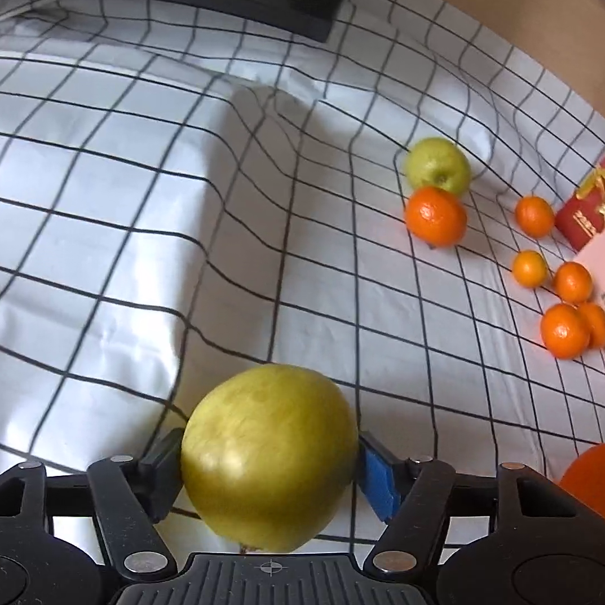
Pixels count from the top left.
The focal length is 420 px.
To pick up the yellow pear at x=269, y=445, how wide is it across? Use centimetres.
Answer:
5.0 centimetres
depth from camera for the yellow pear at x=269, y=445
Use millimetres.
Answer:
110 millimetres
